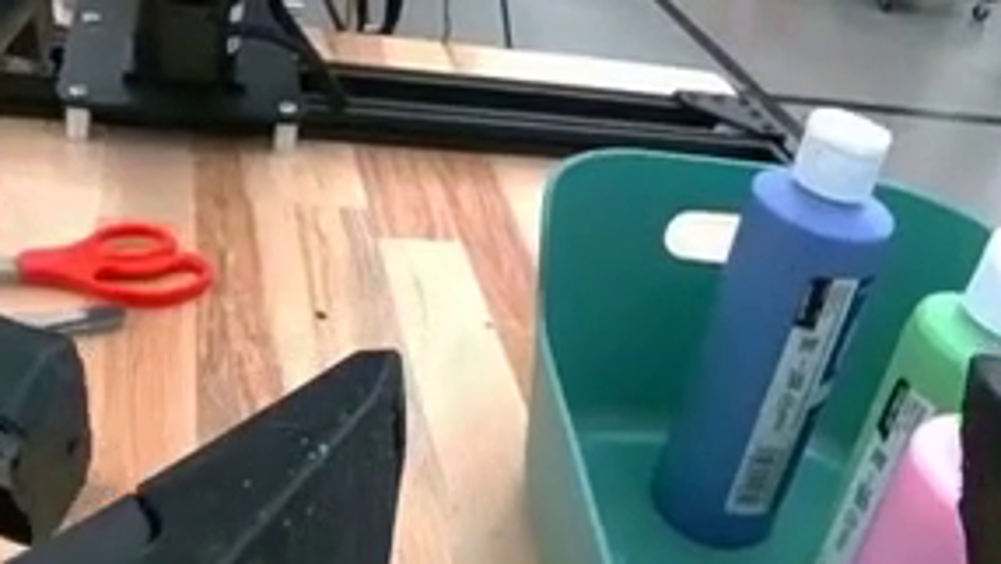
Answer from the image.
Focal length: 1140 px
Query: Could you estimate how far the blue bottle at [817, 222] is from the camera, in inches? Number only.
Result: 14.3
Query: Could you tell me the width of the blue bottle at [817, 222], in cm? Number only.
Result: 4.6
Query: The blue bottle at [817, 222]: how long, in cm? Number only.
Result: 16.7
